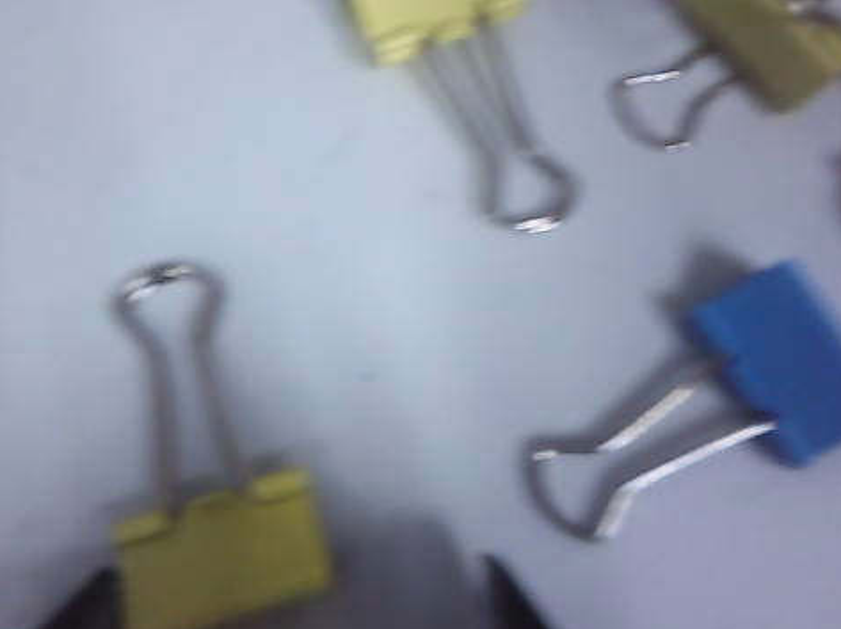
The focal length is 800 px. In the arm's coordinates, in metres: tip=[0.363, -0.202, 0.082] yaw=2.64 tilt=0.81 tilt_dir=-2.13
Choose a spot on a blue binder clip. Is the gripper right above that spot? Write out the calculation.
Blue binder clip: at (783, 356)
Where the gripper would land: (303, 591)
Gap right in the image ≈ 0.062 m
Gap up in the image ≈ 0.031 m
Image right, in the arm's axes = (cos(yaw), sin(yaw)) = (cos(2.64), sin(2.64)) = (-0.877, 0.481)
Image up, in the arm's axes = (-sin(yaw), cos(yaw)) = (-0.481, -0.877)
Move = gap right × image right + gap up × image up = 0.062 × (-0.877, 0.481) + 0.031 × (-0.481, -0.877) = (-0.069, 0.003) m
New position = tip + move = (0.363, -0.202) + (-0.069, 0.003) = (0.294, -0.199) m
Length of the move = √((-0.069)² + 0.003²) = 0.069 m
Lined up (within 0.02 m)? 0.069 ≥ 0.02, so no
